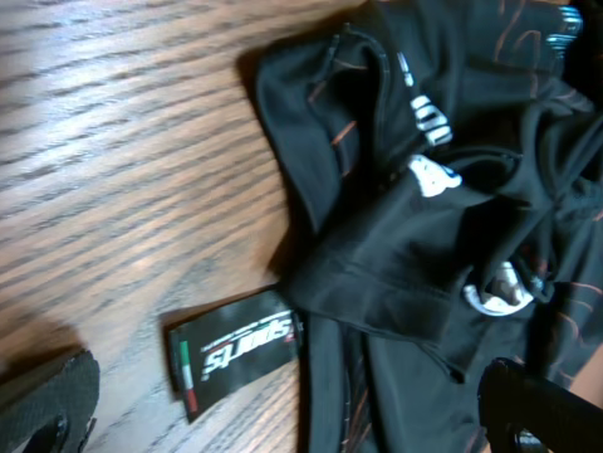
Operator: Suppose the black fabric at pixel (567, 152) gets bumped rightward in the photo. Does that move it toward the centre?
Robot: no
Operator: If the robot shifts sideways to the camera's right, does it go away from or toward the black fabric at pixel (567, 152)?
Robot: toward
